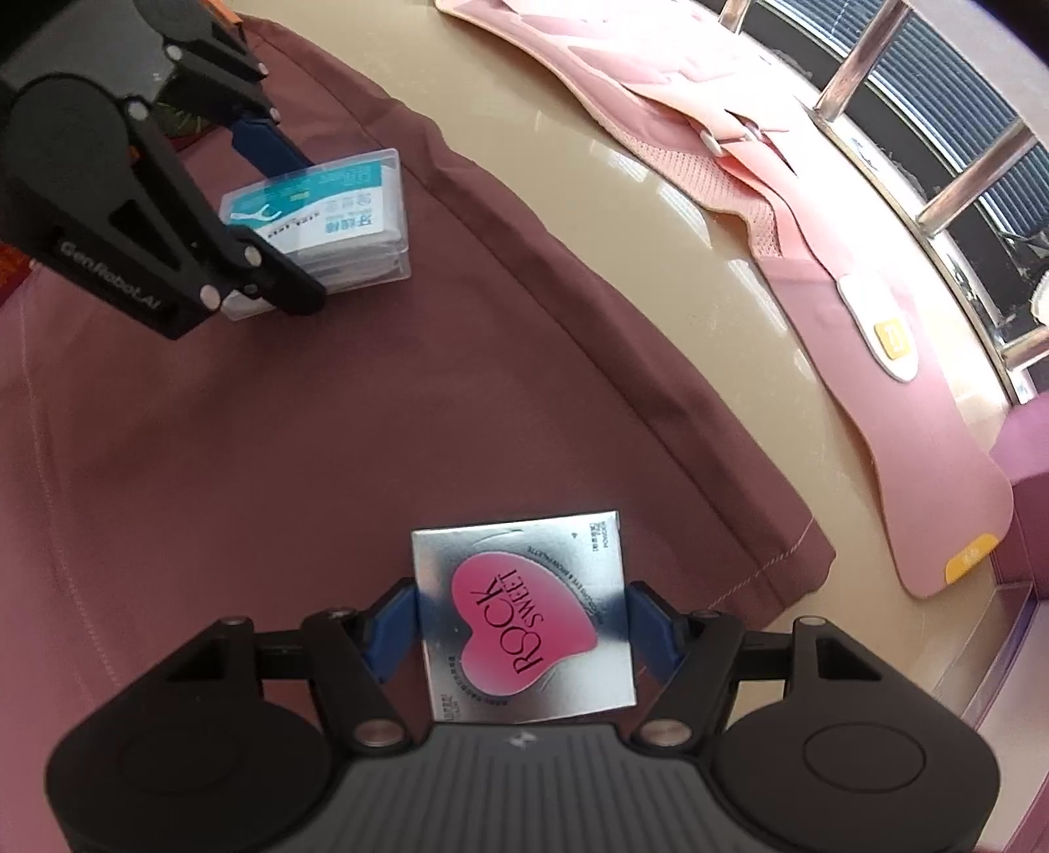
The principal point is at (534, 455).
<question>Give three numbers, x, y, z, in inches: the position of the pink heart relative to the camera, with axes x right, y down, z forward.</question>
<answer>(0.0, 1.6, 5.3)</answer>
